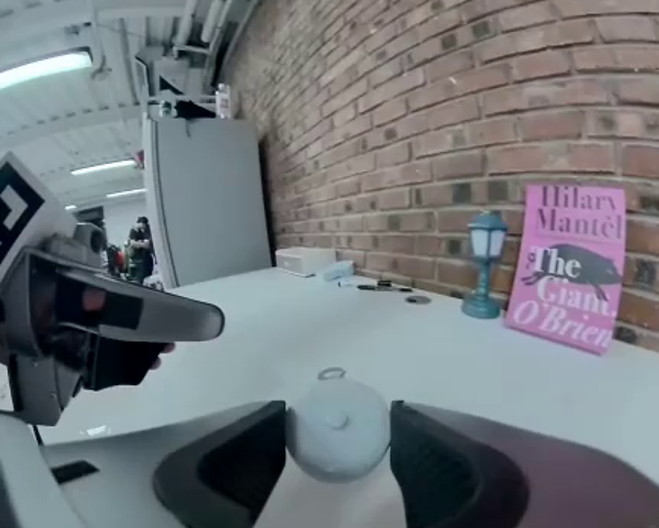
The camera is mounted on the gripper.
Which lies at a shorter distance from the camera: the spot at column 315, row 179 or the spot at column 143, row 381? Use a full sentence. When the spot at column 315, row 179 and the spot at column 143, row 381 are compared by distance to the camera, the closer is the spot at column 143, row 381.
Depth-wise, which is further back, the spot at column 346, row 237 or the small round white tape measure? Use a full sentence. Seen from the camera, of the spot at column 346, row 237 and the small round white tape measure the further one is the spot at column 346, row 237.
